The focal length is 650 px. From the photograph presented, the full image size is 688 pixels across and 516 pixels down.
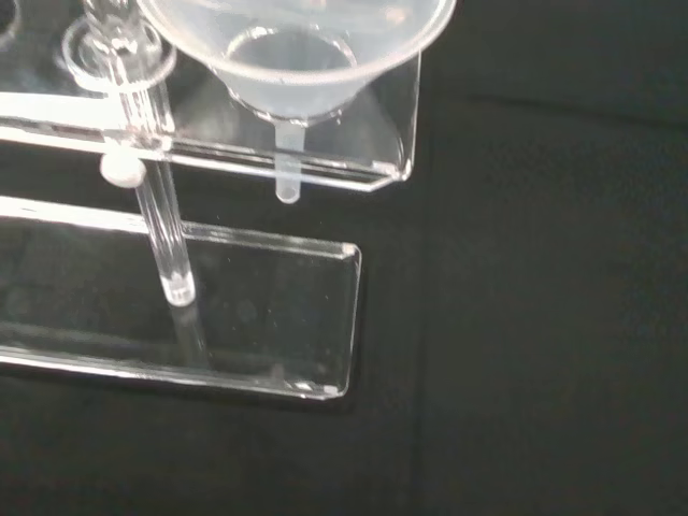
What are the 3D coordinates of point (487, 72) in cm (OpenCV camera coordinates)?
(10.6, -14.2, 50.0)

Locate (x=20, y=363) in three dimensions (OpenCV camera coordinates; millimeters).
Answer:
(-169, 55, 345)

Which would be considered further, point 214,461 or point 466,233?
point 466,233

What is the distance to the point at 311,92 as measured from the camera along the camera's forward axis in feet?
0.584

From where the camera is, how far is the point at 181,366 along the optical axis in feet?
1.155

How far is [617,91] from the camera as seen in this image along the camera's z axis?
50.5cm

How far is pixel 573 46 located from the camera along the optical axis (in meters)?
0.527

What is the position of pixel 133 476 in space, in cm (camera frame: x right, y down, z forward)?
(-10.4, 10.6, 32.2)

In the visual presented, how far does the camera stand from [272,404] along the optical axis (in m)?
0.348

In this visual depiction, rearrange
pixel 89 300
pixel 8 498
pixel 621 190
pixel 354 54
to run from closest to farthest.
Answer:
pixel 354 54
pixel 8 498
pixel 89 300
pixel 621 190

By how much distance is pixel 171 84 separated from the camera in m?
0.212

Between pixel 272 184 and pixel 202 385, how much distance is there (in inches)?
5.54

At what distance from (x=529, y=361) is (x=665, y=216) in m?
0.156

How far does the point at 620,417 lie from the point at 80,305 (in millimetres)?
304

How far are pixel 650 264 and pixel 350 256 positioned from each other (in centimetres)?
19.3

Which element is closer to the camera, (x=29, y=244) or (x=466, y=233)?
(x=29, y=244)

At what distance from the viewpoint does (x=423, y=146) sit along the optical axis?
0.454 metres

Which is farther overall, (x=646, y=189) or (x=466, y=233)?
(x=646, y=189)

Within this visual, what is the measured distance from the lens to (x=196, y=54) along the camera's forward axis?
166 mm

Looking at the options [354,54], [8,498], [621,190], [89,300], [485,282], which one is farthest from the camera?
[621,190]

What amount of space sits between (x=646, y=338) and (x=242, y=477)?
0.813 feet

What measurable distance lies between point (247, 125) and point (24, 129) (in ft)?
0.220

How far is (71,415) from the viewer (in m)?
0.334
